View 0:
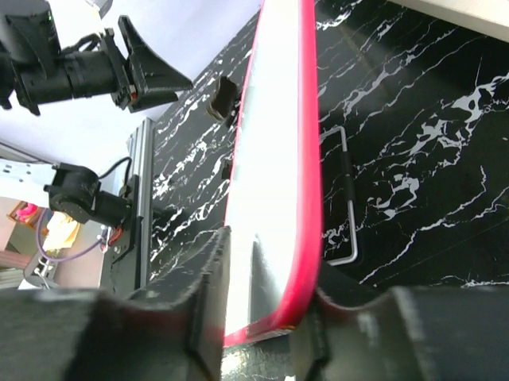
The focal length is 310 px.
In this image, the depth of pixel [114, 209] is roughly 59.0 centimetres.
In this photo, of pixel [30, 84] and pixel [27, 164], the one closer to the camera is pixel [30, 84].
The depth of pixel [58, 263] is 83.5 centimetres.
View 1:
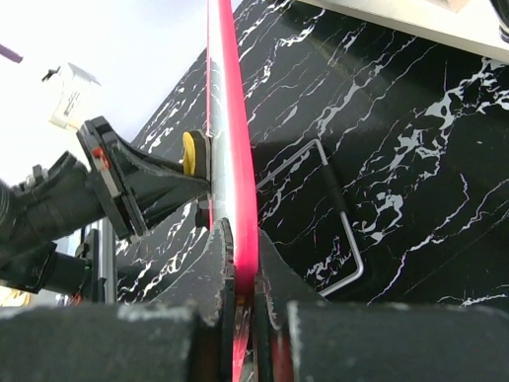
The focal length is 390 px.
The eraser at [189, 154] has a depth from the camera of 38.6 centimetres.
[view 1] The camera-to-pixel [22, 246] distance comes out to 30.8 centimetres.
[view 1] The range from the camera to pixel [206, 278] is 9.4 centimetres.
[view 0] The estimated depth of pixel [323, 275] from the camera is 8.7 centimetres.
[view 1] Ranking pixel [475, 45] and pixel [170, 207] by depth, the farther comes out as pixel [170, 207].
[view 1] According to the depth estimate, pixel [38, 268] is 58.3 centimetres from the camera.
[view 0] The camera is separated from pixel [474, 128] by 24.8 centimetres.
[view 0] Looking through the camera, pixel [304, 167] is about 8.5 centimetres away.
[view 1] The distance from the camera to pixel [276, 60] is 51.2 centimetres.
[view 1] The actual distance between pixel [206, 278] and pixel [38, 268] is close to 59.2 centimetres.
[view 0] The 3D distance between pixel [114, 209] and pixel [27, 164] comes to 15.8 centimetres.
